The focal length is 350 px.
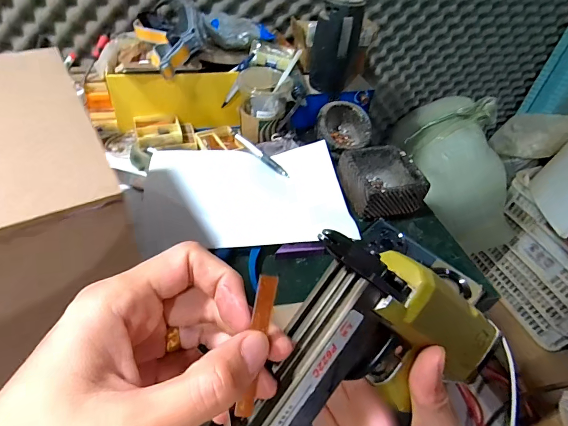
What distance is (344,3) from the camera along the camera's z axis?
0.543 m

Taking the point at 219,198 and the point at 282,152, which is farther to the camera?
the point at 282,152

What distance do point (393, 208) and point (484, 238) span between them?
880 millimetres

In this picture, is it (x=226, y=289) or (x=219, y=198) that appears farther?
(x=219, y=198)

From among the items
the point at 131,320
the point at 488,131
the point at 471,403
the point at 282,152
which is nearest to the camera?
the point at 131,320

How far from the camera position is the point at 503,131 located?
43.13 inches

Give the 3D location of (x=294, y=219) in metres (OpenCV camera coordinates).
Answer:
(0.014, 0.009, 0.519)

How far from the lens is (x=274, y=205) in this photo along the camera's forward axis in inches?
21.13

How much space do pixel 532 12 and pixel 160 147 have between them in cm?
93.1

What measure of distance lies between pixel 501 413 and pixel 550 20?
3.501 ft

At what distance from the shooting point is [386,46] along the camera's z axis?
84.5cm

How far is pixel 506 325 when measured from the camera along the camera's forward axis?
4.235ft

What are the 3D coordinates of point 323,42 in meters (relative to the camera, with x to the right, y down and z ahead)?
(0.065, -0.286, 0.589)

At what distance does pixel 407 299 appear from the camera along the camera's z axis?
174 mm

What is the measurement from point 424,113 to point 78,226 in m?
0.979

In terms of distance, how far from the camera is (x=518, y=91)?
3.428 feet

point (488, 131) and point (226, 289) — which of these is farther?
point (488, 131)

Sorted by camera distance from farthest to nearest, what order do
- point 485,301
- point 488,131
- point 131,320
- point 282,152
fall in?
point 488,131 → point 282,152 → point 485,301 → point 131,320

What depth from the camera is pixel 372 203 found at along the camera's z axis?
523 millimetres

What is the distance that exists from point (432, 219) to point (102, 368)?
54.2 centimetres

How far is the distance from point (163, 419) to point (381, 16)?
872 millimetres

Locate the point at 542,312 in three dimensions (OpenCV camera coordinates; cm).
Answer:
(78.8, 30.2, 114.2)

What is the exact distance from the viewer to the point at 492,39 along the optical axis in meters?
0.912
